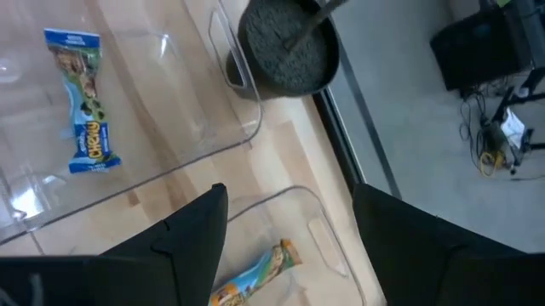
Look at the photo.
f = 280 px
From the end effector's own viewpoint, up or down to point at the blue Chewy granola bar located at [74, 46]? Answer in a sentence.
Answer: To aim directly at the blue Chewy granola bar, the end effector must shift, in its own camera frame, up.
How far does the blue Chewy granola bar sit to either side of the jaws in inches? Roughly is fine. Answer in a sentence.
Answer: The horizontal offset in the image from the tool tip to the blue Chewy granola bar is 8 inches left.
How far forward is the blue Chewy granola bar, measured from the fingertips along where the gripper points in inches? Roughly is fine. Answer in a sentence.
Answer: The forward offset of the blue Chewy granola bar from the gripper's fingertips along the gripper's axis is 7 inches.
